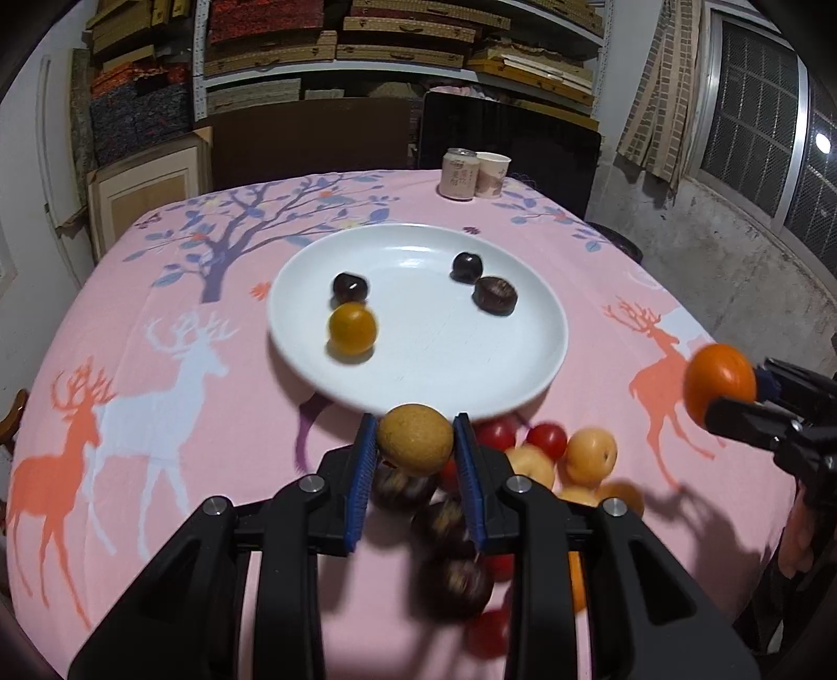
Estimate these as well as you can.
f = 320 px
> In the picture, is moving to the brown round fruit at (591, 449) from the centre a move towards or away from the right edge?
towards
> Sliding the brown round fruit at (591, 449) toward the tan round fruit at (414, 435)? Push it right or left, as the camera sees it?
left
